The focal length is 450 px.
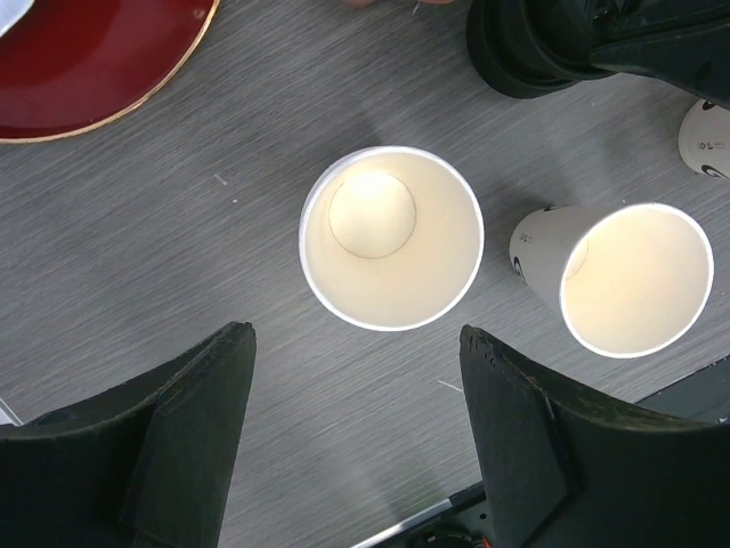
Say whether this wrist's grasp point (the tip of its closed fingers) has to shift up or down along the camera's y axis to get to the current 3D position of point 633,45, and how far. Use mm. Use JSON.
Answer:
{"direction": "up", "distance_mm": 104}

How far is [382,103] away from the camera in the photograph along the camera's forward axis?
0.316m

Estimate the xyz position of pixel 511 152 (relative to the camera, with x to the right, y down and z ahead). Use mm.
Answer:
(108, -92, 331)

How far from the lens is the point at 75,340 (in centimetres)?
34.4

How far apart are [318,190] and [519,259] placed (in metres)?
0.179

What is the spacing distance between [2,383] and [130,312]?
0.120 m

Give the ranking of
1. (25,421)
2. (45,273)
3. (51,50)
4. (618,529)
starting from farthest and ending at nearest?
1. (25,421)
2. (45,273)
3. (51,50)
4. (618,529)

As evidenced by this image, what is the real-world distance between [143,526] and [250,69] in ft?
0.977

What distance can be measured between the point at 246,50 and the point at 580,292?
294mm

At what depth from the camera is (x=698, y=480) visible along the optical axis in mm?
49

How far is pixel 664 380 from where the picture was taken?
1.276ft

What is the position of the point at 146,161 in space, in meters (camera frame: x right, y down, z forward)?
(-0.155, -0.081, 0.315)

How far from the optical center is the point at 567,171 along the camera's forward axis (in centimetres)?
33.7

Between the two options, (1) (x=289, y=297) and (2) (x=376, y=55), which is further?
(1) (x=289, y=297)

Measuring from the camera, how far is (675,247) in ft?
0.845

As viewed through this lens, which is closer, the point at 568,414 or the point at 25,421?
the point at 568,414

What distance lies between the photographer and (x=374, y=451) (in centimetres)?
38.7

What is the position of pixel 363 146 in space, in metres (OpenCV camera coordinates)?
(-0.002, -0.093, 0.323)

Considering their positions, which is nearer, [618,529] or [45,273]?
[618,529]

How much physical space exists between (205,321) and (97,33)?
0.683ft

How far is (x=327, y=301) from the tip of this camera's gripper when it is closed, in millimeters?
66

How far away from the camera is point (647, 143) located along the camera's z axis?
0.336 metres

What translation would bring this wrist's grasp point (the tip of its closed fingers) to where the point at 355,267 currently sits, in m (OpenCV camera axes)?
(-0.004, -0.024, 0.150)

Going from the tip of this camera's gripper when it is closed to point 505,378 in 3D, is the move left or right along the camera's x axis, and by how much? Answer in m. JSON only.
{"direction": "right", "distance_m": 0.035}

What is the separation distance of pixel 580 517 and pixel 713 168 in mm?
342

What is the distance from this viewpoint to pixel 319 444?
382mm

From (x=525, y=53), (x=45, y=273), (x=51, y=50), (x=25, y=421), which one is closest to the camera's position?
(x=525, y=53)
